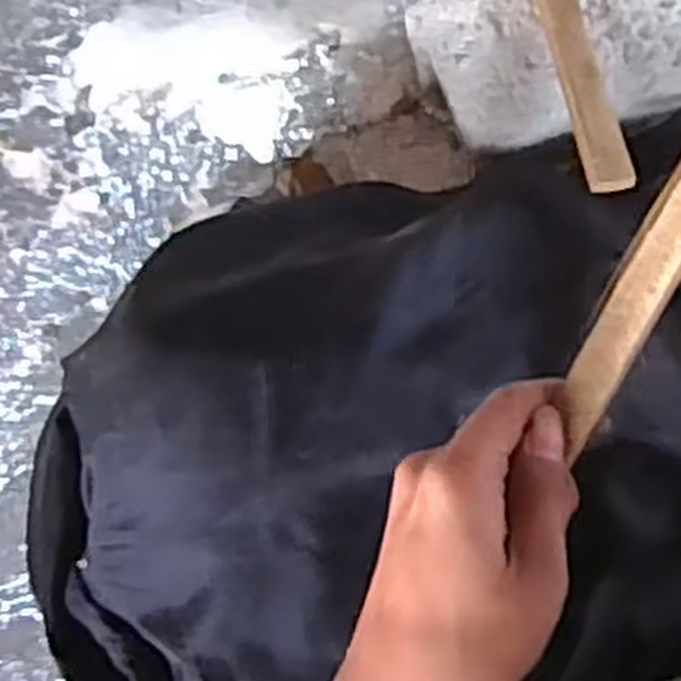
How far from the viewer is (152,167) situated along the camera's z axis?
75.4 centimetres

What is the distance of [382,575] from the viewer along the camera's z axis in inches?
14.35

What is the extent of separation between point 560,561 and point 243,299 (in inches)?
10.49

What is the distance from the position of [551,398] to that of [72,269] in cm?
47.8

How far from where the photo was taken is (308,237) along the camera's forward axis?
2.005ft

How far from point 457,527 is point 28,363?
50.5 centimetres

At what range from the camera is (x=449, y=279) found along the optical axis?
572 mm

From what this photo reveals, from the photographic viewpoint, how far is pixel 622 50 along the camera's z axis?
616 millimetres

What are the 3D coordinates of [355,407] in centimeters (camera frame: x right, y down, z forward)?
(0.8, 3.5, 52.3)

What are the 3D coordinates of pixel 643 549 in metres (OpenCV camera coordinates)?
(0.159, 0.110, 0.516)

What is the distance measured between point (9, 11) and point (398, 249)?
0.381 meters

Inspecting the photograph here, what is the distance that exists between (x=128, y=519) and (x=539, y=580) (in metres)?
0.269

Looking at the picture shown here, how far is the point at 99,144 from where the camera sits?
0.750 meters

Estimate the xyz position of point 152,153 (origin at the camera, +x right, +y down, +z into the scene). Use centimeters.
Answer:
(-13.0, -12.9, 75.2)

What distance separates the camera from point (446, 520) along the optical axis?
343mm

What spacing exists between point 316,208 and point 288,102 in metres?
0.117

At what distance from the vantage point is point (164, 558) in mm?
539

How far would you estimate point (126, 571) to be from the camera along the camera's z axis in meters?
0.566
